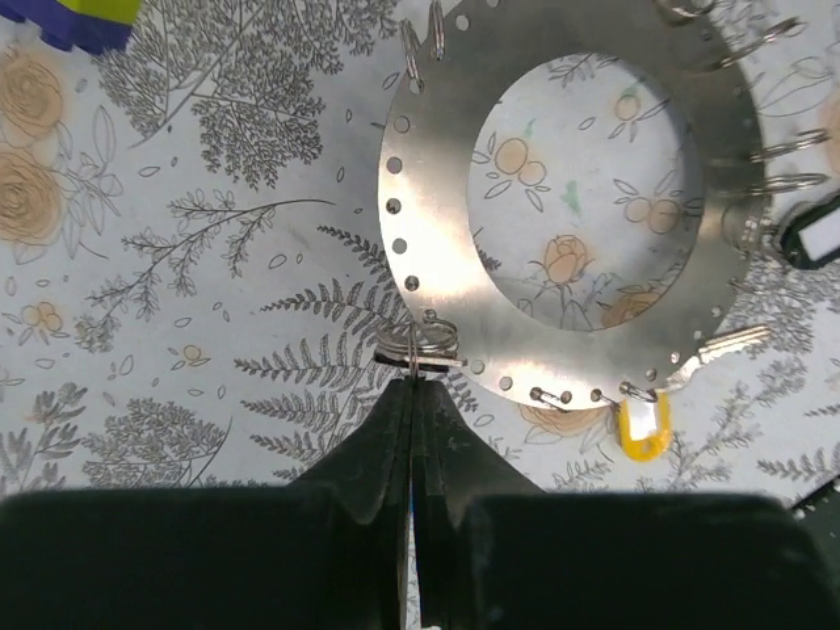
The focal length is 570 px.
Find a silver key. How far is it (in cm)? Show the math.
Position in the image: (726, 344)
Edges: (667, 381), (765, 324)
Size in the image = √((765 − 667)² + (381 − 324)²) = 113 px
True size ≈ 4.3 cm
Distance from the camera = focal length × true size / size in the image = 570 × 4.3 / 113 = 21.7 cm
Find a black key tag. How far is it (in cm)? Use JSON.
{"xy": [826, 229], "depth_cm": 20.3}
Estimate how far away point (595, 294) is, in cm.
22.1
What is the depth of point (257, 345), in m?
0.24
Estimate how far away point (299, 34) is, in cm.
19.7
